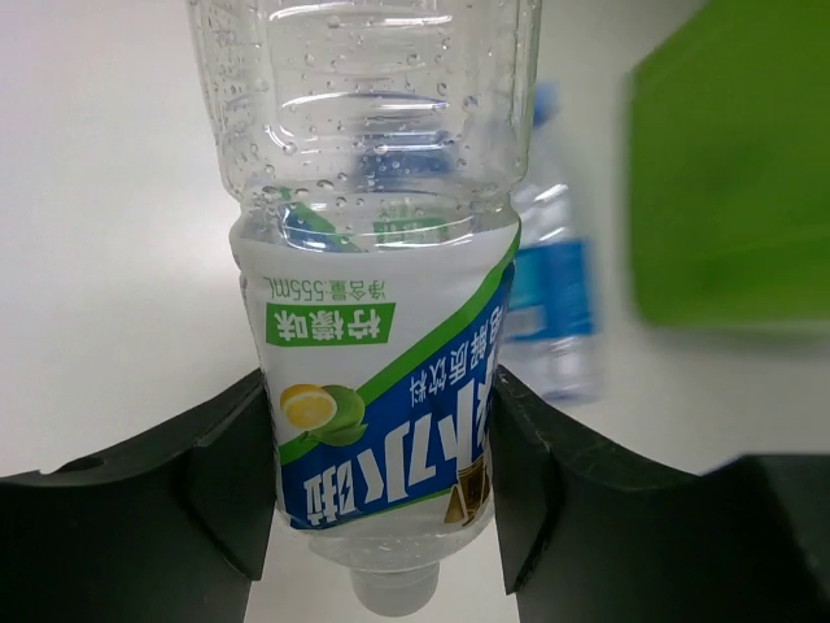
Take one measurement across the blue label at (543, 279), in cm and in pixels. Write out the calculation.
Physical size ≈ 6.0 cm
Endpoints: (540, 246), (550, 339)
Size in pixels = √((550 - 540)² + (339 - 246)²) = 94 px
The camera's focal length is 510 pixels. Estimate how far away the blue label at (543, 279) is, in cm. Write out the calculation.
Distance from the camera = focal length × physical size / size in pixels = 510 × 6.0 / 94 = 32.6 cm
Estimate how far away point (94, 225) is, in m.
0.303
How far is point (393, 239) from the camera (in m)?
0.093
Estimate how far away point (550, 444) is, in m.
0.086
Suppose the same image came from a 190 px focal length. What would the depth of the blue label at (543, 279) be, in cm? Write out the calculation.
Distance from the camera = focal length × physical size / size in pixels = 190 × 6.0 / 94 = 12.1 cm
